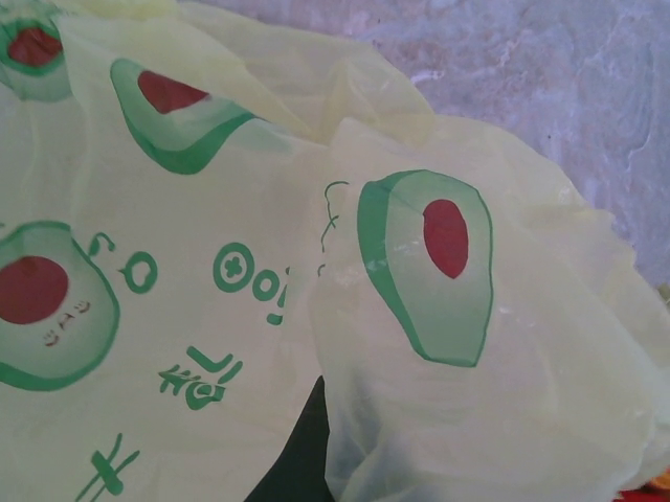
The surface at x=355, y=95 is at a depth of 27.1cm.
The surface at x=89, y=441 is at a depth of 19.6cm.
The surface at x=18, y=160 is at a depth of 20.2cm.
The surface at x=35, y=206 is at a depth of 20.2cm.
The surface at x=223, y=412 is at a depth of 21.4cm.
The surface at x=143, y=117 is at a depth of 22.7cm.
